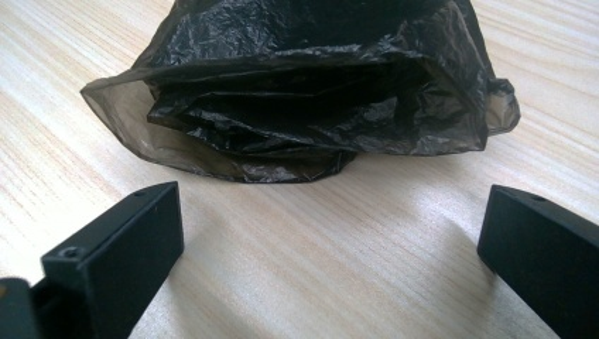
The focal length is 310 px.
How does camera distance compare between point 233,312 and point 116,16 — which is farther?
point 116,16

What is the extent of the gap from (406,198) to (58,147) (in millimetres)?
128

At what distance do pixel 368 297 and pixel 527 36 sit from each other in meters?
0.141

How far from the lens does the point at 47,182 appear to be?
10.7 cm

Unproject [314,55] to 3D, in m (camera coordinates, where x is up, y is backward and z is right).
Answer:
(0.029, -0.077, 0.004)

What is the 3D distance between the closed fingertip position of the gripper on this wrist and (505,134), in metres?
0.074

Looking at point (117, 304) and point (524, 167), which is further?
point (524, 167)

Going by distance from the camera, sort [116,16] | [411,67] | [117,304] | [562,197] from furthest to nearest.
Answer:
[116,16], [562,197], [411,67], [117,304]

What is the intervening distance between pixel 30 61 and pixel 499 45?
209 mm

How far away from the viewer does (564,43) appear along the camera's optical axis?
0.459ft

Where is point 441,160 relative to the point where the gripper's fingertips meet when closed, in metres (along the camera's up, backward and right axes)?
(0.010, 0.000, 0.044)

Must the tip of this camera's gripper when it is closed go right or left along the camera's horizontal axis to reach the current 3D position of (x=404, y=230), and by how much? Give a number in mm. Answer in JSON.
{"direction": "right", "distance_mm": 26}

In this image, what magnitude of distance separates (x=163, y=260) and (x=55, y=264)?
0.025m

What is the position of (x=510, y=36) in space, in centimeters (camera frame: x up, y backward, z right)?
(6.2, -14.2, 9.9)

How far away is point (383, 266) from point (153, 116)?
0.084 m

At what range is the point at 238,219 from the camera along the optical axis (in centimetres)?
10.2

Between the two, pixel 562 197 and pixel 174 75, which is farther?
pixel 562 197

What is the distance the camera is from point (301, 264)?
9.6 cm

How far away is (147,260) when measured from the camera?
2.58 inches

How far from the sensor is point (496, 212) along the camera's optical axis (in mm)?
79

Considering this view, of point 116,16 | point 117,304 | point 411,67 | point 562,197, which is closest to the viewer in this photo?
point 117,304

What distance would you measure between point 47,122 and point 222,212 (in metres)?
0.081

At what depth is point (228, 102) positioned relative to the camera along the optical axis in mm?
93

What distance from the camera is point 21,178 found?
0.354 feet

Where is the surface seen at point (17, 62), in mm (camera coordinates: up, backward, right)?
(46, -133, -122)

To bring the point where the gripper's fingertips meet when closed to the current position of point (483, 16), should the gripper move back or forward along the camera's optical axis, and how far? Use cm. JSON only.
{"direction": "forward", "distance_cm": 3.6}

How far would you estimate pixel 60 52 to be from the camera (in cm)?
13.6
